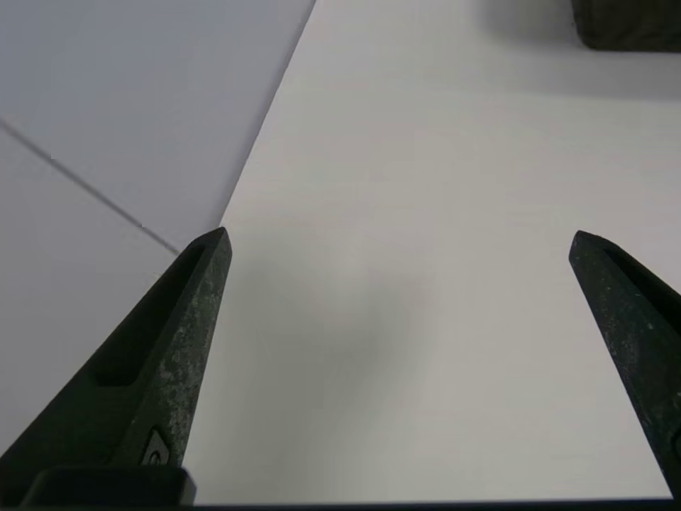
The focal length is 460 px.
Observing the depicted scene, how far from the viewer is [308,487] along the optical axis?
27.5cm

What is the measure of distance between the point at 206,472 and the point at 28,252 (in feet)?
0.549

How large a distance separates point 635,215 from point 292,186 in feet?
0.825

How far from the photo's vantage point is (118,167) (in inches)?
10.76

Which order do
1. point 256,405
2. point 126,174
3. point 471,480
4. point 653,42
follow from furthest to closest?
point 653,42 → point 256,405 → point 126,174 → point 471,480

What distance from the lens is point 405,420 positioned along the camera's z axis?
27.6 cm

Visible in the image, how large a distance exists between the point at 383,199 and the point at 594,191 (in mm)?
149

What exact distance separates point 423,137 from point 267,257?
0.156m

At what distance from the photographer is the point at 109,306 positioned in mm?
288

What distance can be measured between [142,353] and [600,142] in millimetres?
340

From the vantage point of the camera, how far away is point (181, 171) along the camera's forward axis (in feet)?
1.062

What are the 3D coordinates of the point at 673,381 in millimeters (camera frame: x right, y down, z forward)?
(60, 23, 78)

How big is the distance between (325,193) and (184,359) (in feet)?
0.932

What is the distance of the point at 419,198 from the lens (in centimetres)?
34.0

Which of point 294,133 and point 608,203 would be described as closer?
point 608,203

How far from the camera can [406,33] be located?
0.419m

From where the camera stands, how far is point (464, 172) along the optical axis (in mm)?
339

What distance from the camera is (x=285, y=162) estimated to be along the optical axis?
0.390 metres

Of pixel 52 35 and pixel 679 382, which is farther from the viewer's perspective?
pixel 52 35

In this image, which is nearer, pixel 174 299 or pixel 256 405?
pixel 174 299

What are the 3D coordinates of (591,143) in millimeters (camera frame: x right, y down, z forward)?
(182, -82, 321)

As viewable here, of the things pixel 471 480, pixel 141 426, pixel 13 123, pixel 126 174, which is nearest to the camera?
pixel 141 426

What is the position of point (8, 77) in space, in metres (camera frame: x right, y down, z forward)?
(-0.147, -0.079, 0.210)
